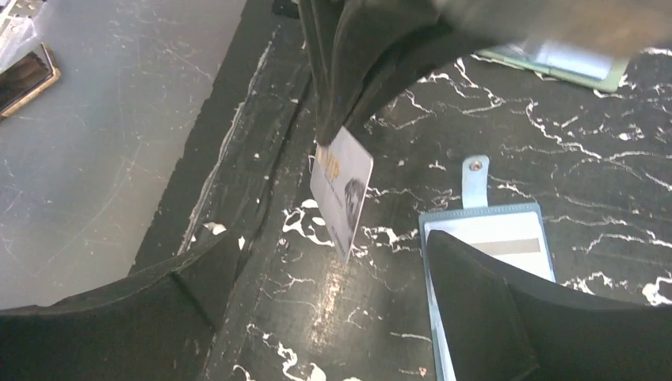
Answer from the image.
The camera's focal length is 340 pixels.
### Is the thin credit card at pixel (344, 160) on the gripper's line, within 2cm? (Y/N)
Y

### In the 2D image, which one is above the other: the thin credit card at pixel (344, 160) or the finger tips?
the thin credit card at pixel (344, 160)

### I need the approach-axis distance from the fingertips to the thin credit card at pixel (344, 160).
4.0cm

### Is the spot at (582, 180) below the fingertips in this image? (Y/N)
N

